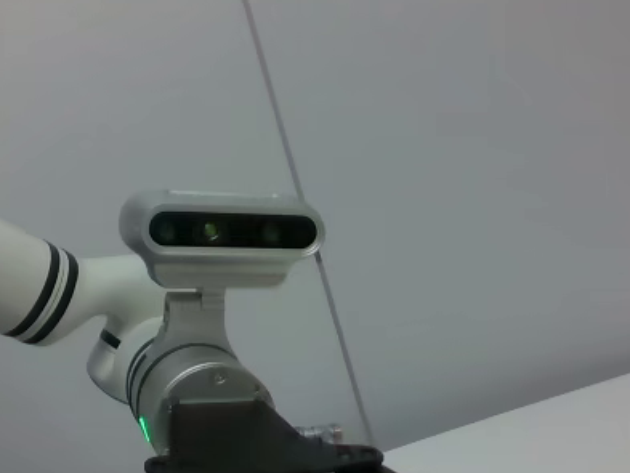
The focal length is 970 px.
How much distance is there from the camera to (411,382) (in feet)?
3.065

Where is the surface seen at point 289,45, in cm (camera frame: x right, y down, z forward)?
(-2.3, -17.1, 88.1)

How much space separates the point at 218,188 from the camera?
885 millimetres

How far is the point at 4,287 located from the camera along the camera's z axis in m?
0.539

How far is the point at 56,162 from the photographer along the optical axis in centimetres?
86.1

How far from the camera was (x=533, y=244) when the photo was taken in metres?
0.937

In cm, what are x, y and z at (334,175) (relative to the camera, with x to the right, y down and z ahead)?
(1.8, -5.6, 90.0)

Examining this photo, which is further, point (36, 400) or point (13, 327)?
point (36, 400)

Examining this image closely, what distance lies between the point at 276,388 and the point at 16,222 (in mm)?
284

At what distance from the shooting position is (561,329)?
3.118 feet

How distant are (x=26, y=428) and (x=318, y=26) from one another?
1.485 feet

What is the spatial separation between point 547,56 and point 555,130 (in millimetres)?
68

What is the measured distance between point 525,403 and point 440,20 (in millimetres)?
376

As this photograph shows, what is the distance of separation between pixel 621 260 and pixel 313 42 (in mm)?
364

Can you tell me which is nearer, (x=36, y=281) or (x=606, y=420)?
(x=36, y=281)

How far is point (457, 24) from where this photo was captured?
2.959 ft

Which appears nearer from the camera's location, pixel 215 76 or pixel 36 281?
pixel 36 281

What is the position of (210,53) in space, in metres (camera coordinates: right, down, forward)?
(-0.093, -0.162, 0.870)

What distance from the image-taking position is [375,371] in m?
0.928

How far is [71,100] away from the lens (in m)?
0.857

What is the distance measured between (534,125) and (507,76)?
5.3 centimetres
